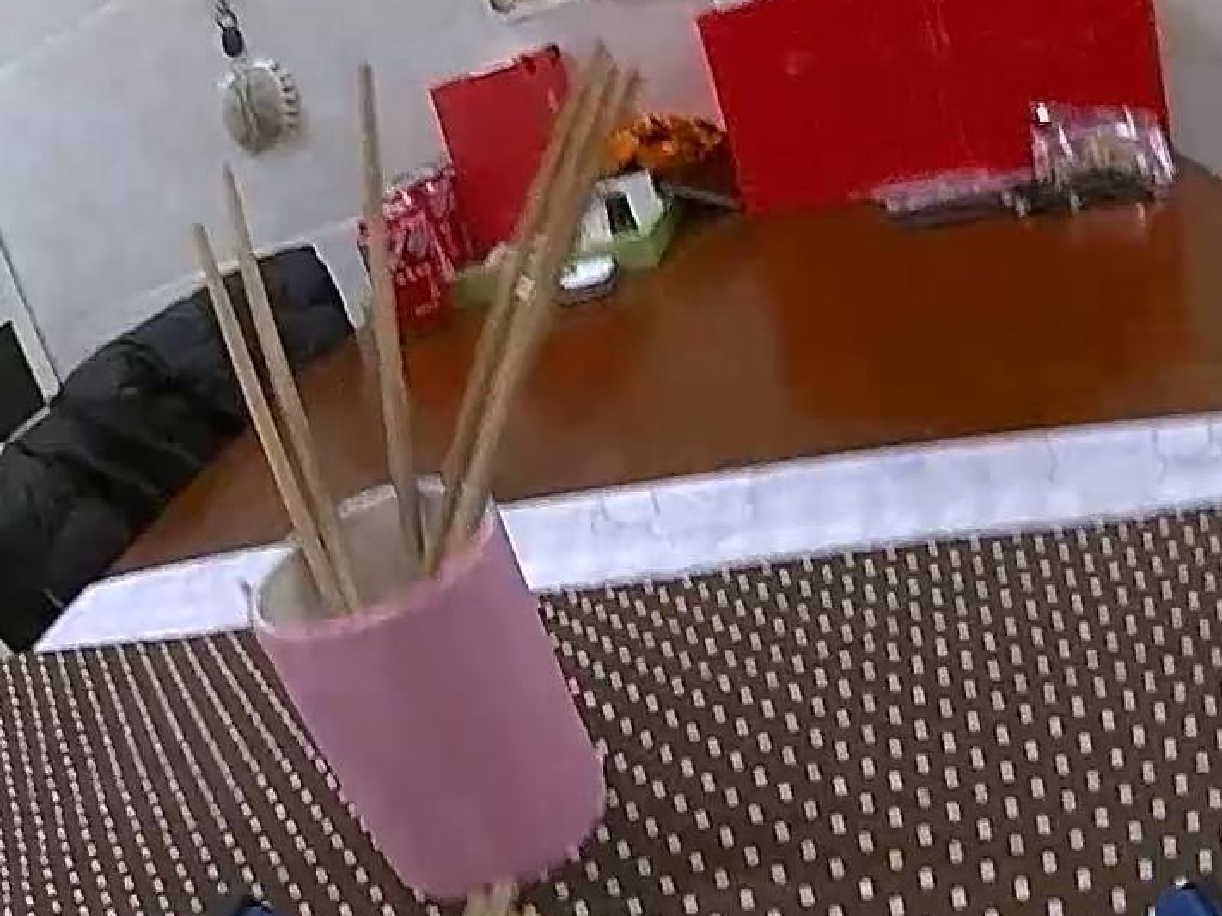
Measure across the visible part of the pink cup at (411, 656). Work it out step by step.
Real size ~ 13.0 cm
Endpoints: (347, 504), (506, 881)
Size in pixels = sqrt((506 - 347)**2 + (881 - 504)**2) = 409 px
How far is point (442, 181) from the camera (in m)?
0.99
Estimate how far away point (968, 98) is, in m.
0.86
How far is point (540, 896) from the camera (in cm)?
32.1
